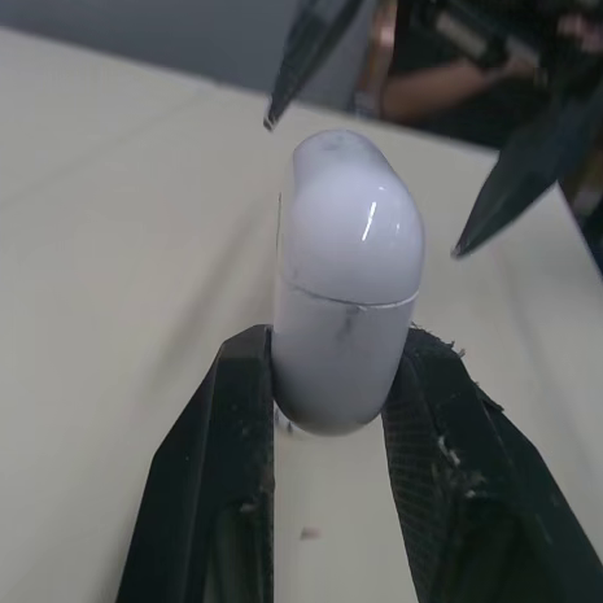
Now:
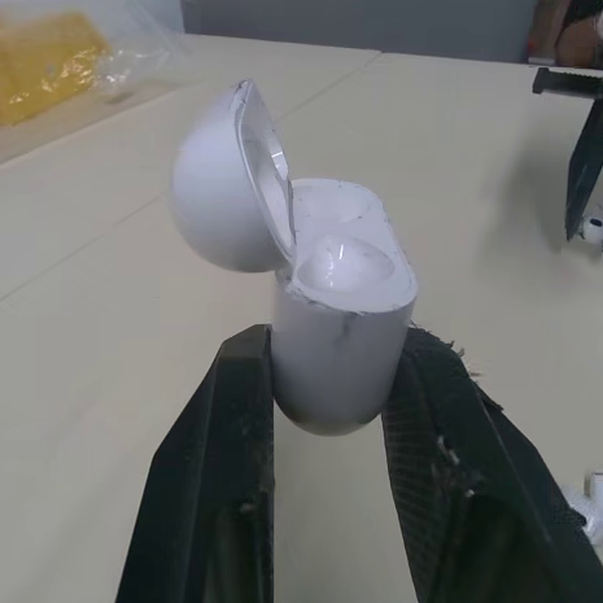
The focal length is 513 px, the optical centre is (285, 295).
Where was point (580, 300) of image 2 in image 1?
hidden
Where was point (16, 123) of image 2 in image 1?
out of view
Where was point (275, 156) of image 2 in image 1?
moved
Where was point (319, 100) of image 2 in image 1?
[145, 132]
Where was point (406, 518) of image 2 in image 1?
on the gripper
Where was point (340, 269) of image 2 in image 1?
moved
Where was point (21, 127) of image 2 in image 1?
out of view
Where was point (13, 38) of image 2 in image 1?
out of view
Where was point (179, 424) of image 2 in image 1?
on the gripper
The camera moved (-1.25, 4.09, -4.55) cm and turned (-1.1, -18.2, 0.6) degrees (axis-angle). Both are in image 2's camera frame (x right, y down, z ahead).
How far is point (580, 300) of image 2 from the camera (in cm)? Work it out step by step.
Match in image 1: hidden, so can't triangulate
Depth by eye ≈ 24.3 cm
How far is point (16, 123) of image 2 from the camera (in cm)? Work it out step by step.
Match in image 1: out of view, so can't triangulate
Depth by eye ≈ 46.8 cm
